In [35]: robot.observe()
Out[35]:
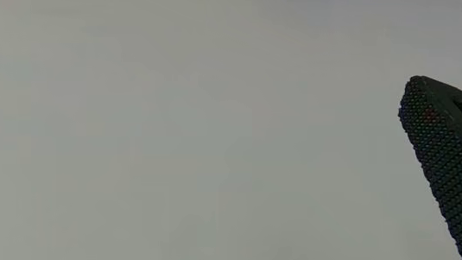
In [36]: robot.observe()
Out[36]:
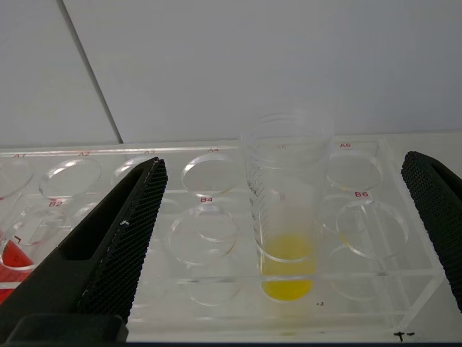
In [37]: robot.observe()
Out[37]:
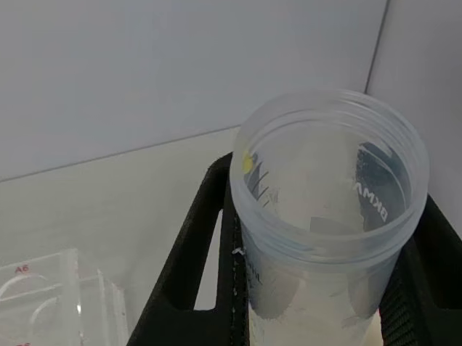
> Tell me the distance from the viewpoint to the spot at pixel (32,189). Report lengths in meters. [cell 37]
around 0.331 m
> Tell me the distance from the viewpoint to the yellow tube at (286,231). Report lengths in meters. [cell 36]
around 0.150 m
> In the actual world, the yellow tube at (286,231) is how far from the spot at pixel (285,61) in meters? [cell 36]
around 0.149 m
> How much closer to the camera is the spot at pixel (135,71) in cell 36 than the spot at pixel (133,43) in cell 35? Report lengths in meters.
0.147 m
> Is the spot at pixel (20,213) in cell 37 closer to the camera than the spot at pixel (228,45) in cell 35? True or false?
true
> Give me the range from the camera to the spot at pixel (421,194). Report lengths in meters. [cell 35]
around 0.307 m
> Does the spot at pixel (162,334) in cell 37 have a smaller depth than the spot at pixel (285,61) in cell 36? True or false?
true
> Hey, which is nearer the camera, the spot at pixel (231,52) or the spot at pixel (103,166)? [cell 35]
the spot at pixel (103,166)
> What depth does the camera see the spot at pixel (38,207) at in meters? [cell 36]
around 0.229 m
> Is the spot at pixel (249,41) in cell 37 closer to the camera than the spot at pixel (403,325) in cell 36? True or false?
false
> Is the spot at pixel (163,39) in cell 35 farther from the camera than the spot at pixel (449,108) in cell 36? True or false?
true
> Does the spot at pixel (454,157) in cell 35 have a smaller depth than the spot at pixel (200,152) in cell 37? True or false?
true
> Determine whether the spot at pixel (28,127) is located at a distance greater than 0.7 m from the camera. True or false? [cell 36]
false
